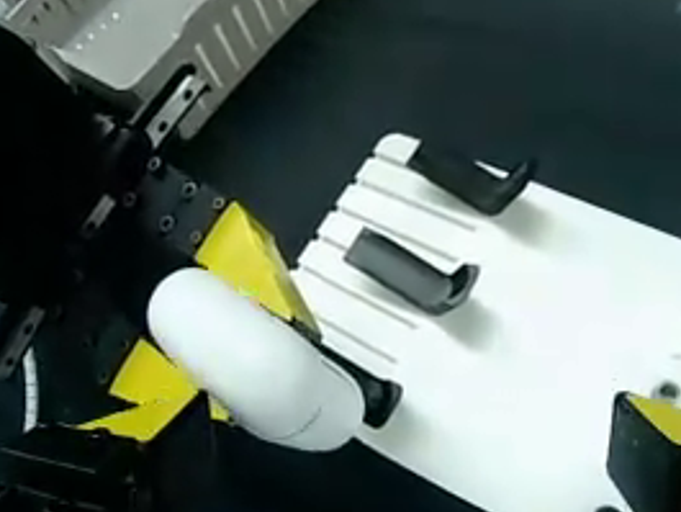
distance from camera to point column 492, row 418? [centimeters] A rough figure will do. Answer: 23 centimeters
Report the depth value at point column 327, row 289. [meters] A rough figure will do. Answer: 0.29 meters
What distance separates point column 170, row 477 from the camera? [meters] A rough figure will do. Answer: 0.09 meters
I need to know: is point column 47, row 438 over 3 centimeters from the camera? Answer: yes
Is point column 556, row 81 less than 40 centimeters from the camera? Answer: yes
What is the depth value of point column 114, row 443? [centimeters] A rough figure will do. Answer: 8 centimeters
